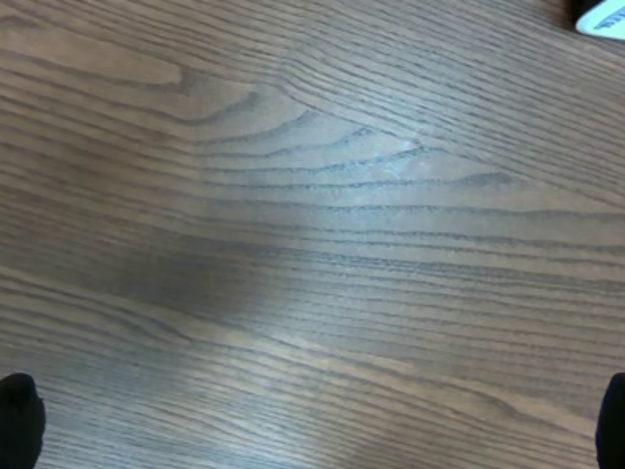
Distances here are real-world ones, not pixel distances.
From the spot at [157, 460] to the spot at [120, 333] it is 75 millimeters.
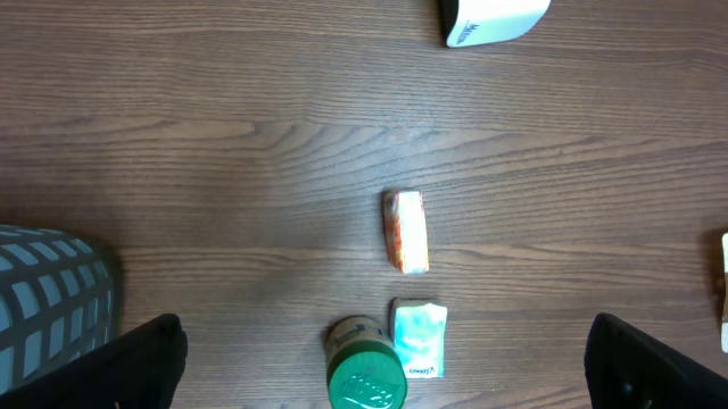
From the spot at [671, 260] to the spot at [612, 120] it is 178 millimeters.
